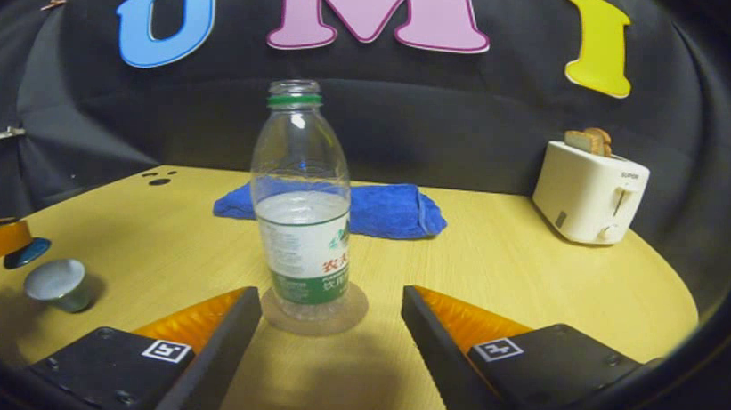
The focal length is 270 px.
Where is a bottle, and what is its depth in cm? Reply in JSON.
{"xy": [299, 171], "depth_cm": 15.6}
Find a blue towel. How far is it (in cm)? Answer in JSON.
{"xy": [394, 213], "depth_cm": 38.5}
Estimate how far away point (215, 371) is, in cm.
7.0
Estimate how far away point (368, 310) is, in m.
0.227
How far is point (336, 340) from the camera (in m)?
0.194
